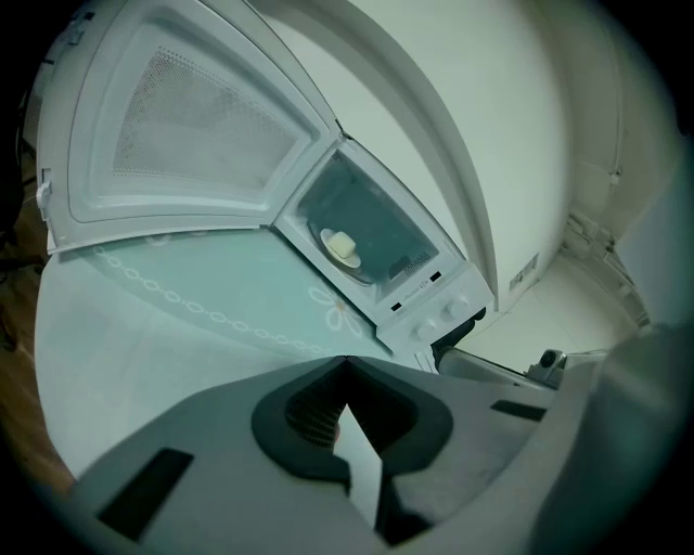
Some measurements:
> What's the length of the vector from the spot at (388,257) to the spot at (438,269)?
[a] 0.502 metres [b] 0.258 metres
b
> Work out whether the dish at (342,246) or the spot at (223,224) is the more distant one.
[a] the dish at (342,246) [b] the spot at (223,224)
a
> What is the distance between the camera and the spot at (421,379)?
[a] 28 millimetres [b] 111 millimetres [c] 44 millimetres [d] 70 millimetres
d
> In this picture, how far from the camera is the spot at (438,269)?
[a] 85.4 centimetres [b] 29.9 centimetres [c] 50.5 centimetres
b
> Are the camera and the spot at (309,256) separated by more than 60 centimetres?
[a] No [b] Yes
a
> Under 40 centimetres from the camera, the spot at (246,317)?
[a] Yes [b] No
a
